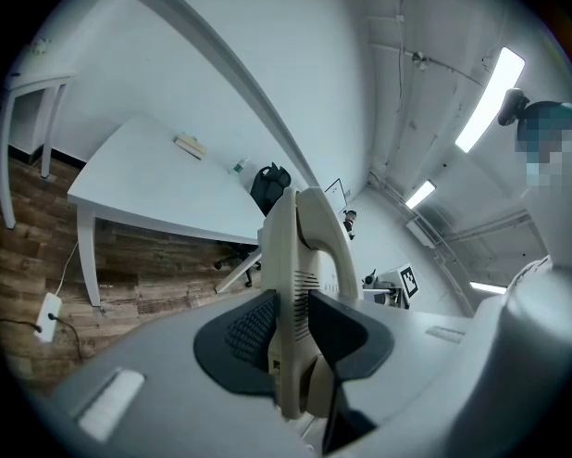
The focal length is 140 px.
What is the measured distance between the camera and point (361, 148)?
2.48 meters

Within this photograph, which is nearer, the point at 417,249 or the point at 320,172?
the point at 320,172

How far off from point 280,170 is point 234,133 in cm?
65.8

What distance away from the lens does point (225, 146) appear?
1.27 metres

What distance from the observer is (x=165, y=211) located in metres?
0.35

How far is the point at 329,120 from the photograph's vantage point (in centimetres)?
157.0

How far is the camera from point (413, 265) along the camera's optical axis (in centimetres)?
333.0

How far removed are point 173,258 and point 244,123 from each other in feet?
4.70

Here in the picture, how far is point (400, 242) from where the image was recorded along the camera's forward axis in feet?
11.85

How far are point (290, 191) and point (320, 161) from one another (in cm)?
236.6

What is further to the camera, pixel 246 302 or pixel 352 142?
pixel 352 142

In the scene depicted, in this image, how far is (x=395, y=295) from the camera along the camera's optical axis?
20.3 centimetres

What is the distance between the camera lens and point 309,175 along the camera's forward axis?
2469 mm

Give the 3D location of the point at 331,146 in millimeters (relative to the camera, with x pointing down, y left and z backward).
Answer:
(-1339, -741, -2008)

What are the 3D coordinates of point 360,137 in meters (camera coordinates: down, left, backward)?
(-1.753, -1.420, -2.183)

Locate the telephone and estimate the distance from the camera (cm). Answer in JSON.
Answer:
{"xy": [295, 286], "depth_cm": 11.0}

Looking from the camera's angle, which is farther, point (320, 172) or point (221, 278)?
point (320, 172)

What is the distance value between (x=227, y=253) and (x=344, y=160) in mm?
2664
